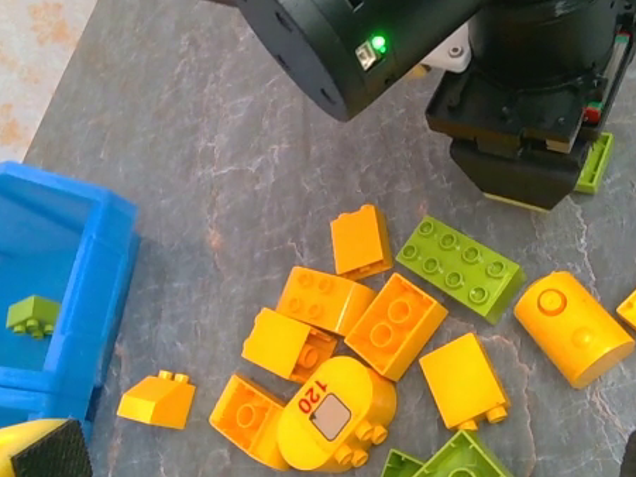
To turn away from the blue bin at pixel 6,233, should the wrist camera pan left or right?
=> right
Should a centred tool travel towards or away from the right side of the frame to grab the blue bin at pixel 6,233?
=> away from
